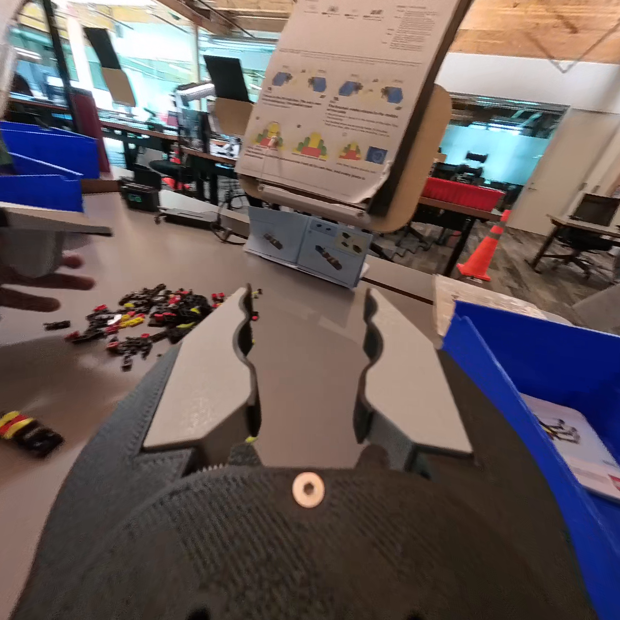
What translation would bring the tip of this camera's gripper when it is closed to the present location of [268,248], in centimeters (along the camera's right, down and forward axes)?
(-8.9, -11.9, 40.7)

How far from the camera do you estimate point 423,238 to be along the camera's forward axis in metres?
3.58

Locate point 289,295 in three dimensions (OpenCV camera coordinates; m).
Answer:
(-0.035, -0.025, 0.450)

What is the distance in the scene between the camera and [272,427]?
0.24m

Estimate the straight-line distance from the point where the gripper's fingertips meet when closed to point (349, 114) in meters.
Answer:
0.43

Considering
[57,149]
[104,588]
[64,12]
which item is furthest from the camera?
[64,12]

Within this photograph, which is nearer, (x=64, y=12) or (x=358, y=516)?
(x=358, y=516)

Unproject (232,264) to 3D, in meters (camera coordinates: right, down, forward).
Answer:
(-0.151, -0.089, 0.510)

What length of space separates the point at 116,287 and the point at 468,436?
0.45 m

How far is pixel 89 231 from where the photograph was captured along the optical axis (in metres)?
0.23

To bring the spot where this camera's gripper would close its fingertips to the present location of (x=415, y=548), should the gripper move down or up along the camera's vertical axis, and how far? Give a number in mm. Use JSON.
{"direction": "down", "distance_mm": 54}

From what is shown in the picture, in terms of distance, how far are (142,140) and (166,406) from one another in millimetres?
3021

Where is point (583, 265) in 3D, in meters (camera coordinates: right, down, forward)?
(3.863, -0.632, 3.676)

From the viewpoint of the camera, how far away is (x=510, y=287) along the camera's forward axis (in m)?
2.76

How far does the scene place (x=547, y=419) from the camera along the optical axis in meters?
0.29

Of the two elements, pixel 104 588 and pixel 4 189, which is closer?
pixel 104 588

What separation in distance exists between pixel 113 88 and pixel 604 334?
10.836ft

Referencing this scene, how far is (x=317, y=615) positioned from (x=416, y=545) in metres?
0.02

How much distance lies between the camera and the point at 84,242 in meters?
0.48

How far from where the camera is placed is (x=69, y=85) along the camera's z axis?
121.3cm

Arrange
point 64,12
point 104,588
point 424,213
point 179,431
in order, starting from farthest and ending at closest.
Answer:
point 64,12 > point 424,213 > point 179,431 > point 104,588

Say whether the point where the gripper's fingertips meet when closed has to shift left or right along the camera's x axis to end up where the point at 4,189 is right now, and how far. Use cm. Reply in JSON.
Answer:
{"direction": "left", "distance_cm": 46.5}

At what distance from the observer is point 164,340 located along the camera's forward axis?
0.31 m

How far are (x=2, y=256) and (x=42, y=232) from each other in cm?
3.6

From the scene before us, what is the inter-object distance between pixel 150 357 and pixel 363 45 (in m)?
0.59

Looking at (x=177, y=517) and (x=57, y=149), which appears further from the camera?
(x=57, y=149)

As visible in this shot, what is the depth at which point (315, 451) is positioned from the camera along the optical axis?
8.98 inches
